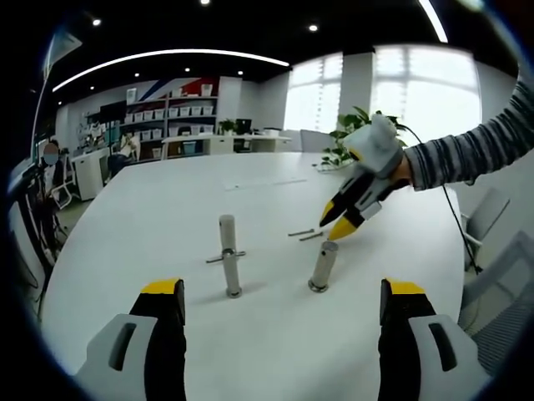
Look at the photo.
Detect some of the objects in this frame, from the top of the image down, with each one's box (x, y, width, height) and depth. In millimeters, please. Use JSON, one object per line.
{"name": "white storage bin", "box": [201, 84, 12, 13], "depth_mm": 3974}
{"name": "green potted plant", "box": [321, 106, 86, 63], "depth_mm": 841}
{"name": "white storage bin", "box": [203, 106, 11, 9], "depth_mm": 4220}
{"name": "white storage bin", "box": [179, 107, 11, 9], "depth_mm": 3871}
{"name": "white storage bin", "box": [154, 109, 10, 10], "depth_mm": 3523}
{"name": "white storage bin", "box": [144, 110, 10, 11], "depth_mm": 3388}
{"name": "white storage bin", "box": [152, 129, 10, 11], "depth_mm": 3708}
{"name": "metal cylinder", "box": [219, 215, 17, 37], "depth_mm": 209}
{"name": "metal cylinder", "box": [308, 241, 31, 51], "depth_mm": 192}
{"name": "metal cylinder", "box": [222, 249, 20, 49], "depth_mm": 174}

